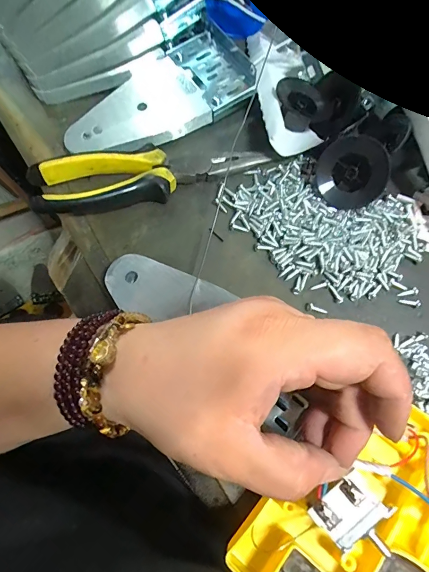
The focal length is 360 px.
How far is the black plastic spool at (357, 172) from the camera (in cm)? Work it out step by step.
Edge pixels: (315, 172), (390, 172)
True span parallel to the image plane ~ 5.4 cm
Span in pixels = 390 - 315 = 75 px
Distance from the camera = focal length * true span / span in pixels = 360 * 5.4 / 75 = 25.9 cm
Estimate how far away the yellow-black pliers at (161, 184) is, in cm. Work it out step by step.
Edge pixels: (35, 186), (271, 160)
True span parallel to the image plane ~ 17.9 cm
Span in pixels = sqrt((271 - 35)**2 + (186 - 160)**2) = 237 px
Distance from the camera = focal length * true span / span in pixels = 360 * 17.9 / 237 = 27.2 cm
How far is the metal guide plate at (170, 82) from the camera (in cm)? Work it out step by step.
Edge pixels: (68, 152), (236, 46)
True span parallel to the image plane ~ 16.6 cm
Span in pixels = sqrt((236 - 68)**2 + (152 - 46)**2) = 199 px
Distance from the camera = focal length * true span / span in pixels = 360 * 16.6 / 199 = 30.0 cm
